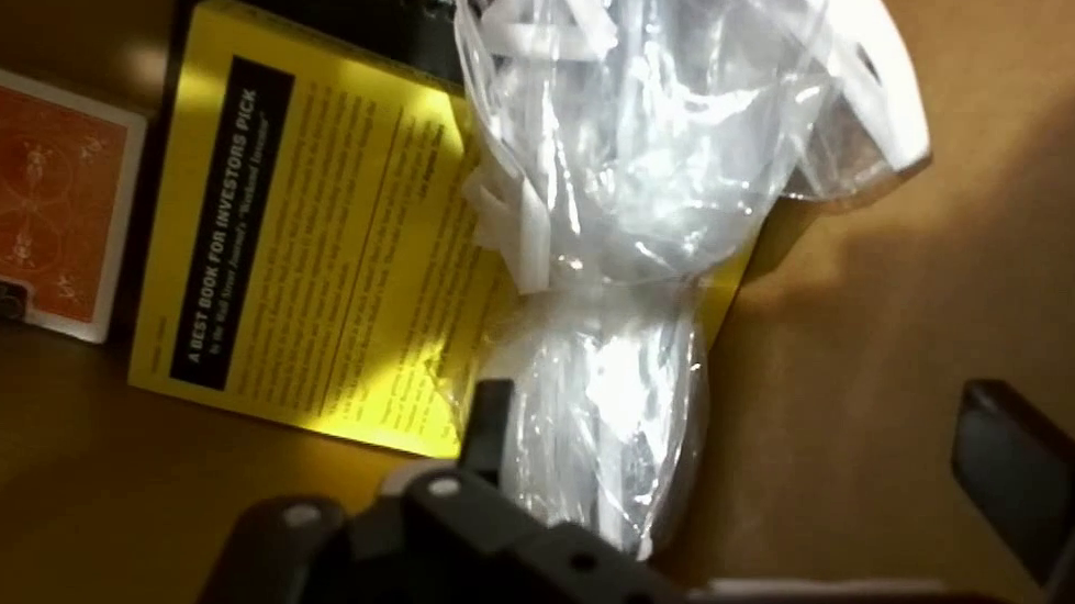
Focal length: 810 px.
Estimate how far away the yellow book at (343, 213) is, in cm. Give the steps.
Physical span ≈ 14.4 cm
Edges: (296, 426), (378, 59)
Span in the image = √((378 - 296)² + (426 - 59)²) = 376 px
Depth = focal length × physical span / span in the image = 810 × 14.4 / 376 = 31.0 cm
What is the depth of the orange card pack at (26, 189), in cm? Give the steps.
Physical span ≈ 9.0 cm
Edges: (2, 316), (47, 84)
Span in the image = √((47 - 2)² + (316 - 84)²) = 236 px
Depth = focal length × physical span / span in the image = 810 × 9.0 / 236 = 30.9 cm
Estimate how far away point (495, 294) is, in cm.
31.2
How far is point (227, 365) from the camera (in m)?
0.30
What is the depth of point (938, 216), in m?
0.22
